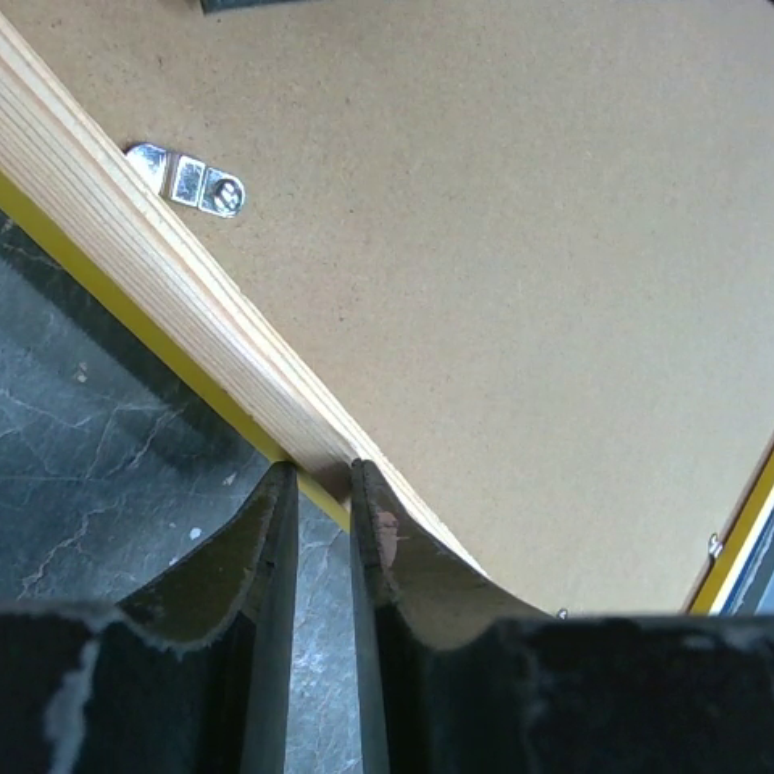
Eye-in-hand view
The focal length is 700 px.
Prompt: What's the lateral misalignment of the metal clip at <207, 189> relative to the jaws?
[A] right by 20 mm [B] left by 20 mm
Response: [B] left by 20 mm

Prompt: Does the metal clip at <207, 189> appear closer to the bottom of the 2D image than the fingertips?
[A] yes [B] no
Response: [B] no

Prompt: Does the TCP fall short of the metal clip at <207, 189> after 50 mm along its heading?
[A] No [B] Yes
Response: [A] No

